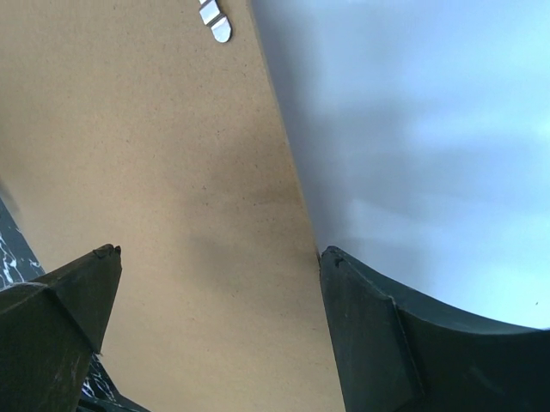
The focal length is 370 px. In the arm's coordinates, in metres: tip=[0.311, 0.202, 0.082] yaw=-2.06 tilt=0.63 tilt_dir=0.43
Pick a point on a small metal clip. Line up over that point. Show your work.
Small metal clip: at (216, 21)
Spot straight below the gripper: (257, 214)
Gap right in the picture ≈ -0.019 m
Gap up in the picture ≈ 0.082 m
Picture right, in the arm's axes = (cos(yaw), sin(yaw)) = (cos(-2.06), sin(-2.06)) = (-0.470, -0.883)
Picture up, in the arm's axes = (-sin(yaw), cos(yaw)) = (0.883, -0.470)
Move = gap right × picture right + gap up × picture up = -0.019 × (-0.470, -0.883) + 0.082 × (0.883, -0.470) = (0.081, -0.022) m
New position = tip + move = (0.311, 0.202) + (0.081, -0.022) = (0.392, 0.180) m
Distance to move = √(0.081² + (-0.022)²) = 0.084 m
Lined up before the move (within 0.02 m)? 0.084 ≥ 0.02, so no
